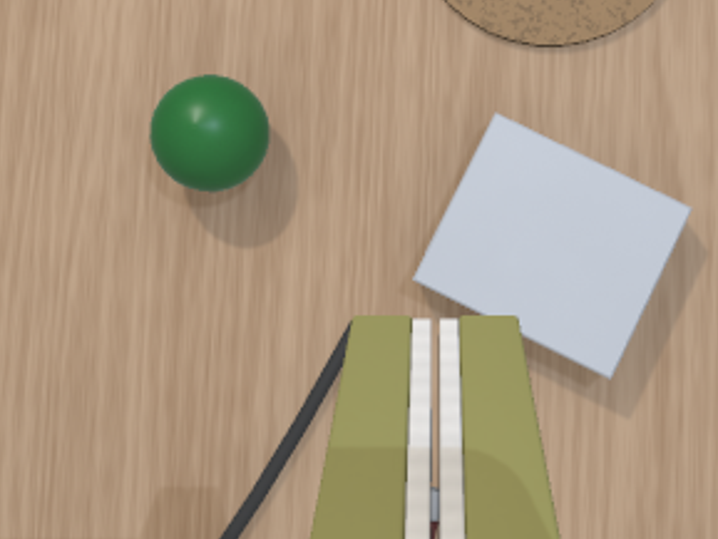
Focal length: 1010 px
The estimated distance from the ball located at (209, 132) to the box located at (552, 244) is 11.7cm.
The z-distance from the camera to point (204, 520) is 36.7cm.
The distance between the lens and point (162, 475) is 36.9cm.
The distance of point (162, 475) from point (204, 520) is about 2.1cm.
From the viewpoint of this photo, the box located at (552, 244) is 33.0cm away.
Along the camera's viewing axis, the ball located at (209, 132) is 32.5cm out.
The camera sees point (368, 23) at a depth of 35.7cm.
